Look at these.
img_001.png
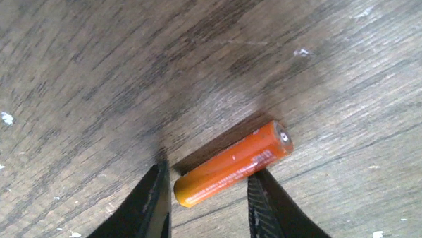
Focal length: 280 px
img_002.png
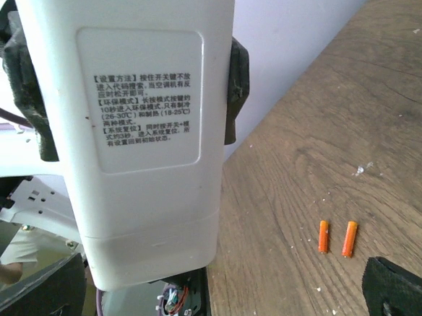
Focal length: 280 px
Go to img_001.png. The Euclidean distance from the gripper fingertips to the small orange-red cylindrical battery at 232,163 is 0.6 inches.
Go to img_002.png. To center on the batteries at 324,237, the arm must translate right.
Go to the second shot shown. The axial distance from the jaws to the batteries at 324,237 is 8.7 inches.
